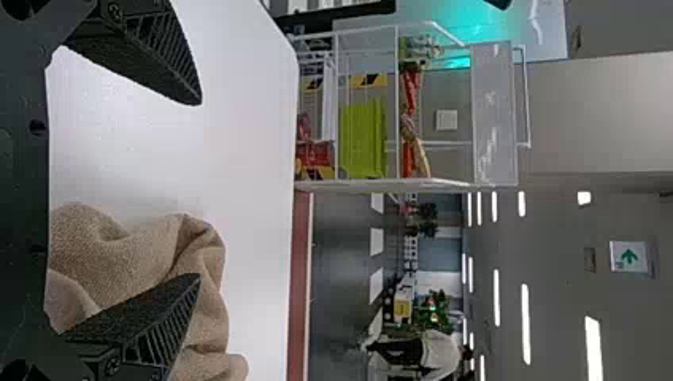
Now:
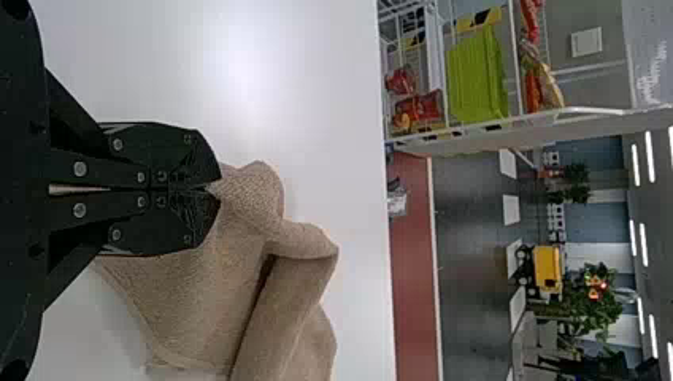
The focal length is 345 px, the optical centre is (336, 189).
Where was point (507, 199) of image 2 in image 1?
[374, 232]
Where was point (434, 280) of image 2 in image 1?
[305, 311]
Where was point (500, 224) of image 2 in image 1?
[367, 254]
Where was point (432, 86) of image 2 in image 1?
[324, 136]
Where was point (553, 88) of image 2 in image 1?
[423, 160]
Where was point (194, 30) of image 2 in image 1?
[142, 149]
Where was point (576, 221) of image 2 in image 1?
[425, 252]
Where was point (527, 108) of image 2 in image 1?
[403, 173]
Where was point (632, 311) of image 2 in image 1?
[459, 330]
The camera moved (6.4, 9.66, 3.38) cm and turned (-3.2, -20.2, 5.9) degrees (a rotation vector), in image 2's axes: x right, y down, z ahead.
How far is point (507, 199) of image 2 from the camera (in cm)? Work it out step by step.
Same point in image 1: (374, 232)
Lens distortion: small
Without the rotation = (374, 232) rotated by (3.2, 20.2, -5.9) degrees = (511, 205)
Disparity in y = 205 - 199 = 6 px, too small to triangulate
Estimated depth: about 648.4 cm
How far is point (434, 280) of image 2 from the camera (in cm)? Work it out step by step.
Same point in image 1: (305, 311)
Lens distortion: small
Without the rotation = (305, 311) rotated by (3.2, 20.2, -5.9) degrees = (440, 290)
Disparity in y = 290 - 280 = 10 px
Pixels from centre = 290 - 189 = 101 px
Depth = (focal length * move down - pixels from centre * move ahead) / disparity = (345 * 9.66 - 101 * 3.38) / 10 = (3332.7 - 341.38) / 10 = 2991.32 / 10 = 299.1 cm
